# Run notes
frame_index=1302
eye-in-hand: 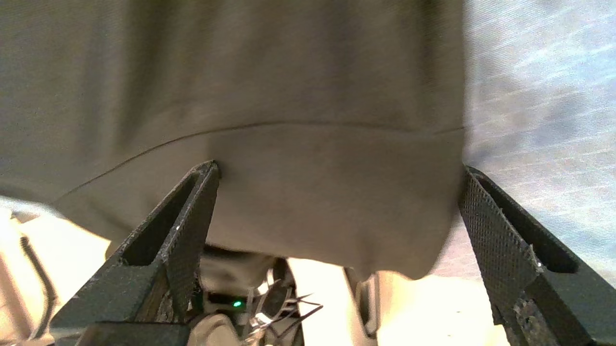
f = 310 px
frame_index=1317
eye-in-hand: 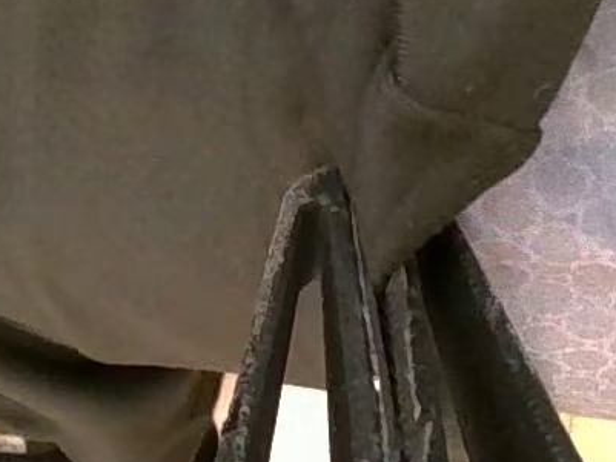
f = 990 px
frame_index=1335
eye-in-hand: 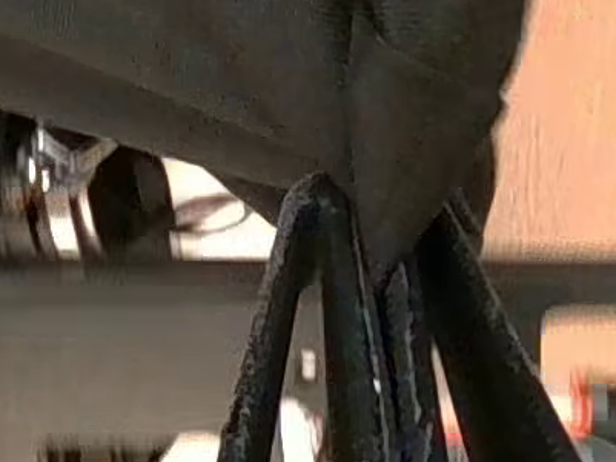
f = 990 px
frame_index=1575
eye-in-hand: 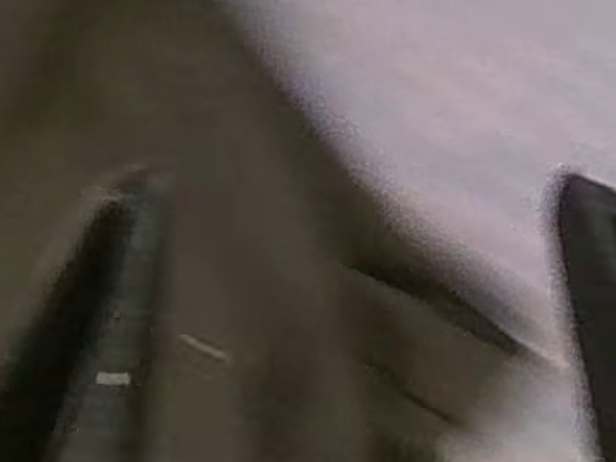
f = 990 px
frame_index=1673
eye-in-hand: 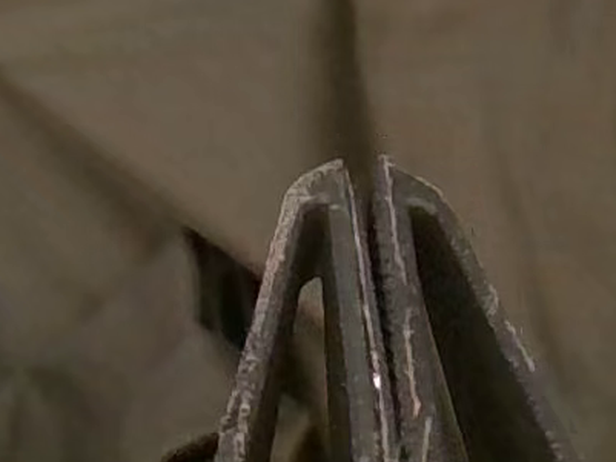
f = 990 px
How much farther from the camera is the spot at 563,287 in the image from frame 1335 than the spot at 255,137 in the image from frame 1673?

3.7 centimeters.

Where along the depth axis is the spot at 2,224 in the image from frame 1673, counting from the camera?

22.0 centimeters.

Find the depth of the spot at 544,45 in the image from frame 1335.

72.0 centimeters.

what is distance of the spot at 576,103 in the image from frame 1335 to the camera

73.3 centimeters.

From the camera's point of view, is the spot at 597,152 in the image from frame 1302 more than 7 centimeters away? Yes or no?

Yes.

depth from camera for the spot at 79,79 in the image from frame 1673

19.8 centimeters.

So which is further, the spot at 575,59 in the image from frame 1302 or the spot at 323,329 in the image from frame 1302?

The spot at 323,329 in the image from frame 1302.

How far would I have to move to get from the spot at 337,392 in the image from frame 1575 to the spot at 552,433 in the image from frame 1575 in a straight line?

4.5 centimeters.

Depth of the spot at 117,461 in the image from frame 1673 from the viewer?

21.4 centimeters.

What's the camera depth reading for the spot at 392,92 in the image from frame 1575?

18.0 centimeters.

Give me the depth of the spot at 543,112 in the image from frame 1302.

9.1 centimeters.

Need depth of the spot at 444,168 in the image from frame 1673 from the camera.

19.2 centimeters.

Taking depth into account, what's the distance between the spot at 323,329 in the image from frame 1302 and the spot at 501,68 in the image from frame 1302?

52.8 centimeters.

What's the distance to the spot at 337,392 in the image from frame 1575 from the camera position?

19.7 centimeters.

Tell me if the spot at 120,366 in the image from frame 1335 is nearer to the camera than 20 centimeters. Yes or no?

No.

